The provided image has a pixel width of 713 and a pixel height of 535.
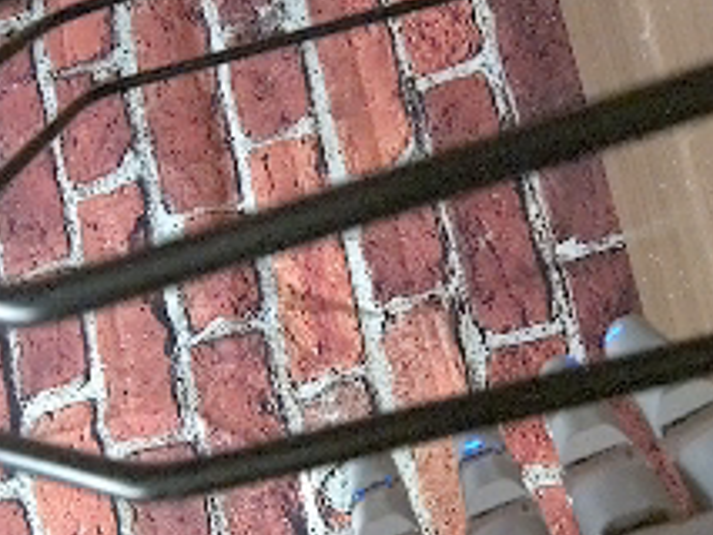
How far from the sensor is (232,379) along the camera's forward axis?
0.547 meters

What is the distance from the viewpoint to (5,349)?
0.594 meters

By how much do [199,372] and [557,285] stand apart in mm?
264

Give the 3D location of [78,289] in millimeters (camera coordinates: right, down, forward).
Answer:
(-25, 2, 70)

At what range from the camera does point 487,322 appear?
52.1cm

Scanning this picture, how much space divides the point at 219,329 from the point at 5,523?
20.7 centimetres

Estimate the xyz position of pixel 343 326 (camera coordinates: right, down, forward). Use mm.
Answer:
(-7, 42, 542)

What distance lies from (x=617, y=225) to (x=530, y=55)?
0.441 feet

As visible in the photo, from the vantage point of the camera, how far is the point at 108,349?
1.885 ft

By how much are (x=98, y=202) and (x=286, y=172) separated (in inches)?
5.83

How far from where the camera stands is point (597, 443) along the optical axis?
130mm

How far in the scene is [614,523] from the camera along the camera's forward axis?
10.7 cm

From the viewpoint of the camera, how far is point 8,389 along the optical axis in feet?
1.914

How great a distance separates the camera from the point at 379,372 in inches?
20.73

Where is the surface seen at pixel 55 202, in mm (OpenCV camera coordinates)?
(-230, -41, 616)

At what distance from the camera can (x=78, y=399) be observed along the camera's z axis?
56.9 cm
